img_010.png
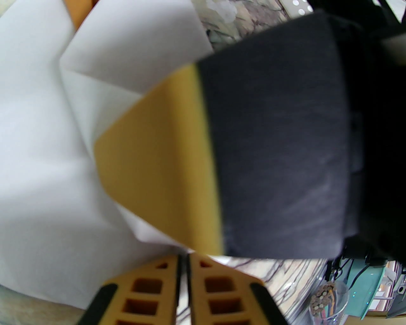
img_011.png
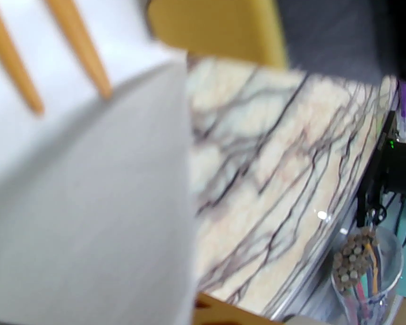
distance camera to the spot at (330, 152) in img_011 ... 20.7 cm
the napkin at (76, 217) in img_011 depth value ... 6.6 cm
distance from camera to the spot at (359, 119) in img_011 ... 25.9 cm
